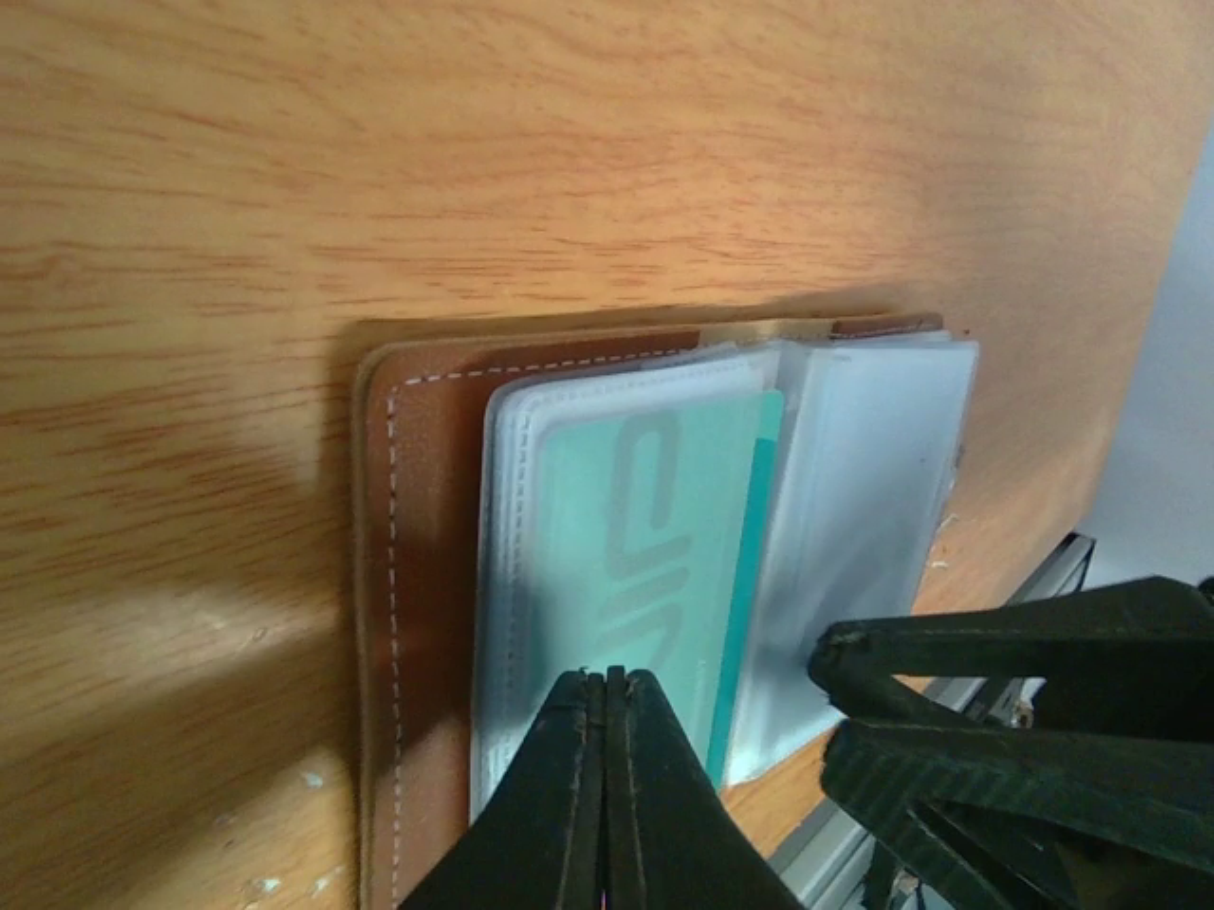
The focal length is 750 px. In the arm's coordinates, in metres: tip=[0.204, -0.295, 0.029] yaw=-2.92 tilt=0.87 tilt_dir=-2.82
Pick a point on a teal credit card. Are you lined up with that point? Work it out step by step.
Teal credit card: pixel (651, 501)
Where the gripper would land if lowered vertically: (499, 647)
Gap right in the picture ≈ 0.019 m
Gap up in the picture ≈ 0.020 m
Picture right, in the arm's axes = (cos(yaw), sin(yaw)) = (cos(-2.92), sin(-2.92)) = (-0.976, -0.220)
Picture up, in the arm's axes = (-sin(yaw), cos(yaw)) = (0.220, -0.976)
Move = gap right · picture right + gap up · picture up = 0.019 · (-0.976, -0.220) + 0.020 · (0.220, -0.976) = (-0.014, -0.024) m
Goal = tip + move = (0.204, -0.295) + (-0.014, -0.024) = (0.190, -0.319) m
Distance to move = √((-0.014)² + (-0.024)²) = 0.028 m
Lined up (within 0.02 m)? 0.028 ≥ 0.02, so no
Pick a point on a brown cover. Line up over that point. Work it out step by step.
Brown cover: pixel (423, 393)
Where the gripper would land if lowered vertically: (499, 647)
Gap right in the picture ≈ -0.012 m
Gap up in the picture ≈ 0.042 m
Picture right, in the arm's axes = (cos(yaw), sin(yaw)) = (cos(-2.92), sin(-2.92)) = (-0.976, -0.220)
Picture up, in the arm's axes = (-sin(yaw), cos(yaw)) = (0.220, -0.976)
Move = gap right · picture right + gap up · picture up = -0.012 · (-0.976, -0.220) + 0.042 · (0.220, -0.976) = (0.021, -0.038) m
Goal = tip + move = (0.204, -0.295) + (0.021, -0.038) = (0.225, -0.333) m
Distance to move = √(0.021² + (-0.038)²) = 0.043 m
Lined up to begin with (within 0.02 m)? 0.043 ≥ 0.02, so no
